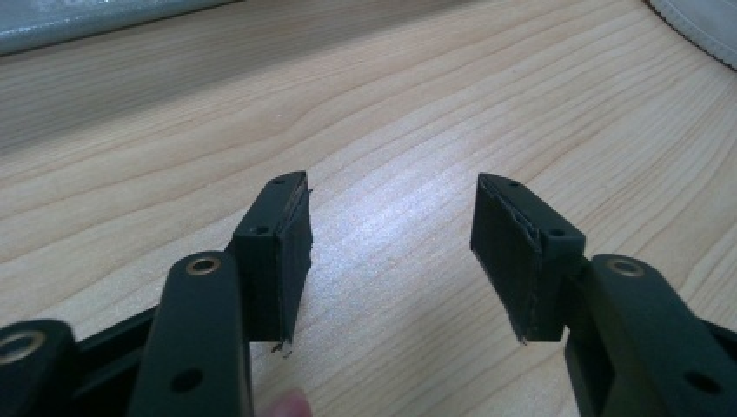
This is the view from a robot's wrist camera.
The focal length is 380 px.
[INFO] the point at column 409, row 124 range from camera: 15.9 cm.
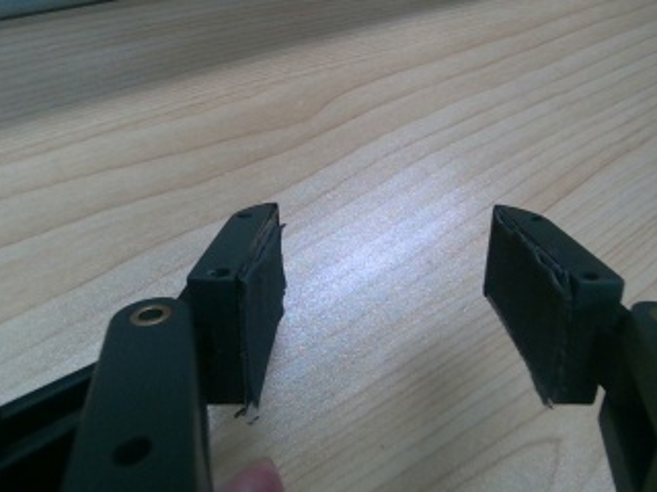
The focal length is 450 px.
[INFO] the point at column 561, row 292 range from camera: 7.3 cm.
